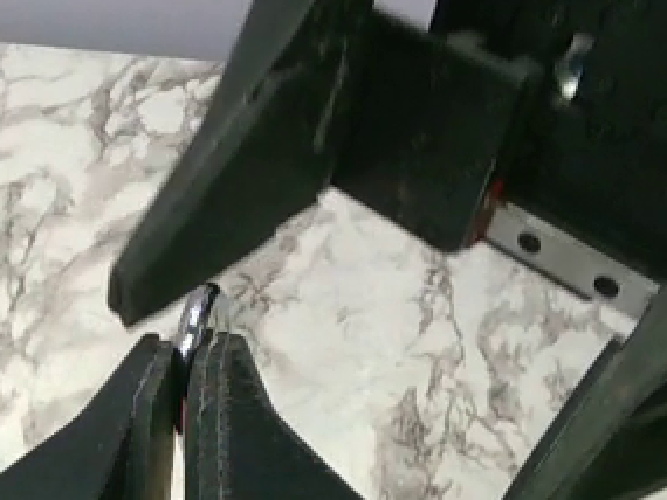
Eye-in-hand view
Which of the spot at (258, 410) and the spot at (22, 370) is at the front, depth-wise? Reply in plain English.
It's the spot at (258, 410).
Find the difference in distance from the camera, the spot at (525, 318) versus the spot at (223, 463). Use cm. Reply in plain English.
49.3 cm farther.
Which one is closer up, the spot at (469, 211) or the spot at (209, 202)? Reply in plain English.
That's the spot at (209, 202).
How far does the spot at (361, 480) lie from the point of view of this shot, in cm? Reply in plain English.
Its depth is about 50.5 cm.
